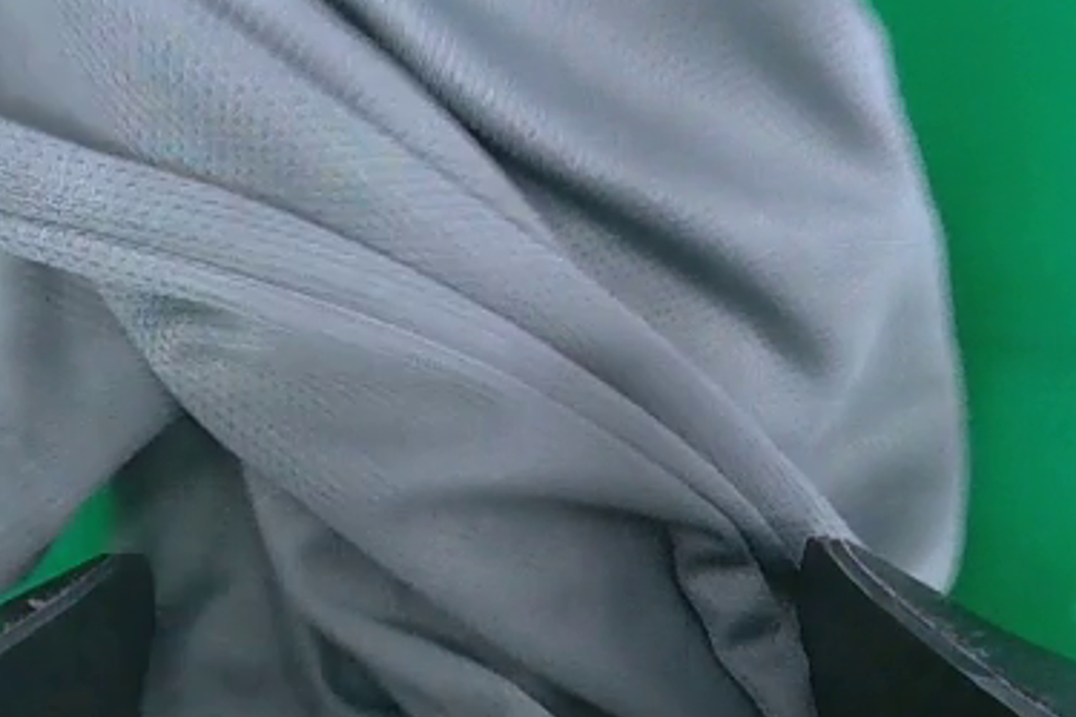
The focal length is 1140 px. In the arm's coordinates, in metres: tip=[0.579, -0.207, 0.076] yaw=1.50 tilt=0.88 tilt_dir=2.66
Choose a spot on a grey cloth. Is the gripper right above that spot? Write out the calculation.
Grey cloth: pixel (368, 144)
Going straight down, the gripper lands at: (471, 570)
Gap right in the image: about -0.018 m
Gap up in the image: about 0.052 m
Image right, in the arm's axes = (cos(yaw), sin(yaw)) = (cos(1.50), sin(1.50)) = (0.071, 0.997)
Image up, in the arm's axes = (-sin(yaw), cos(yaw)) = (-0.997, 0.071)
Move = gap right * image right + gap up * image up = -0.018 * (0.071, 0.997) + 0.052 * (-0.997, 0.071) = (-0.053, -0.014) m
Target = tip + move = (0.579, -0.207) + (-0.053, -0.014) = (0.526, -0.221) m
Distance to move = sqrt((-0.053)^2 + (-0.014)^2) = 0.055 m
Lined up (within 0.02 m)? 0.055 >= 0.02, so no
